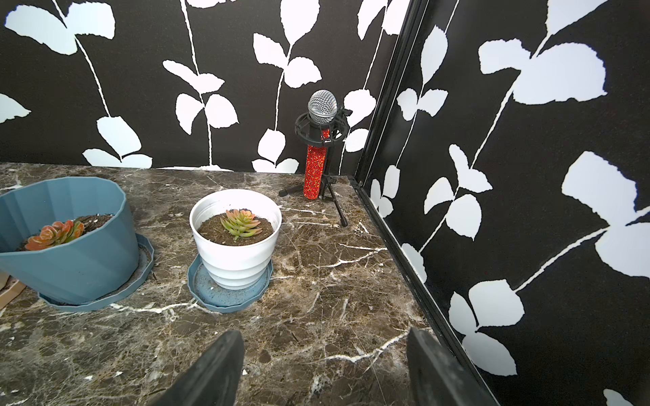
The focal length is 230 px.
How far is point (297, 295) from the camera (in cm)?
40.3
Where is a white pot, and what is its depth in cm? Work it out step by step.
Pixel: (235, 265)
Opposite edges: (198, 250), (280, 224)
Size in pixels = √((280 − 198)² + (250 − 224)²) = 86 px
True size ≈ 12.2 cm
Distance from the camera = focal length × true size / size in pixels = 230 × 12.2 / 86 = 32.6 cm
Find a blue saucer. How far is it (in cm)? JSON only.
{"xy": [224, 300], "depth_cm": 36.6}
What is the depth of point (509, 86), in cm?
36.6
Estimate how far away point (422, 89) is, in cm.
54.5
